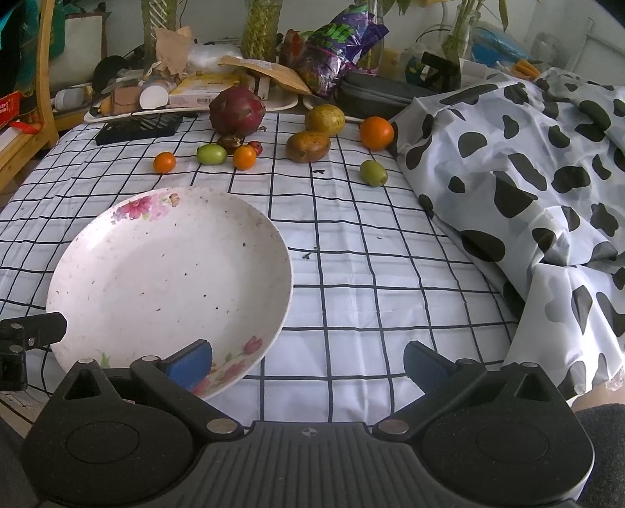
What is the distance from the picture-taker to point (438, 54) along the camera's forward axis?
47.9cm

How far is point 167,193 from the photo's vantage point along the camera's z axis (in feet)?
0.813

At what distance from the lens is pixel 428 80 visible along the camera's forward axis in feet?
1.630

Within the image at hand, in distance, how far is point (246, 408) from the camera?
0.175 m

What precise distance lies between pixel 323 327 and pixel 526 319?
183 mm

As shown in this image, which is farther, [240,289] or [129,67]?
[129,67]

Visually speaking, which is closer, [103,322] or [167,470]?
[167,470]

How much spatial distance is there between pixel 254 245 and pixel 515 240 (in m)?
0.250

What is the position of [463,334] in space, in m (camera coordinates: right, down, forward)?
(0.139, 0.055, 0.232)

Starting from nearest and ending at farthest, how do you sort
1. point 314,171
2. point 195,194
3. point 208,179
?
point 195,194, point 208,179, point 314,171

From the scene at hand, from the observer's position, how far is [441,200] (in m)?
0.327

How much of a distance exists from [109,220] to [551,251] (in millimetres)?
423

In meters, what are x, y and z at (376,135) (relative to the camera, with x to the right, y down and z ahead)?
(0.098, -0.196, 0.380)

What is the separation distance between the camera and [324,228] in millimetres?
286

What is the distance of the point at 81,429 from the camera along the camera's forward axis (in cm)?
4.3

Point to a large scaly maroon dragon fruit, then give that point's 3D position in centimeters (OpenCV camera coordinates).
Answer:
[237, 111], at (-9.2, -20.8, 33.1)

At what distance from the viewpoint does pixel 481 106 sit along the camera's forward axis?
33.8 cm

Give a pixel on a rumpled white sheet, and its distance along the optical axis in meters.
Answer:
(527, 176), 0.297 meters

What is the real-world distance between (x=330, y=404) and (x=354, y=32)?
1.849 ft
